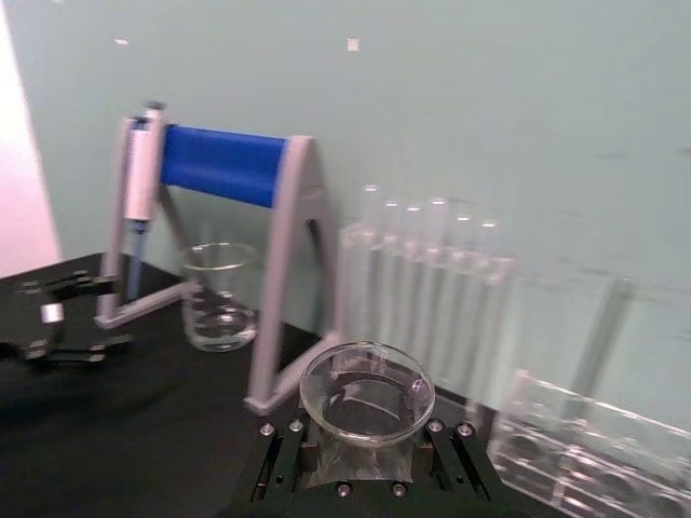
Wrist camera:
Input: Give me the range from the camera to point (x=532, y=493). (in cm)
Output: approximately 36.0 centimetres
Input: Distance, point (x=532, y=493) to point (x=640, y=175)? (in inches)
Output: approximately 10.9 inches
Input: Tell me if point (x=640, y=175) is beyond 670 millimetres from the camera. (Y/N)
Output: N
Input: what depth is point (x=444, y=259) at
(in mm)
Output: approximately 387 millimetres
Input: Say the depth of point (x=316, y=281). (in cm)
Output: approximately 56.4 centimetres
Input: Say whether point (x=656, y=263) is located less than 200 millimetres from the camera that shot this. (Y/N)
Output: N
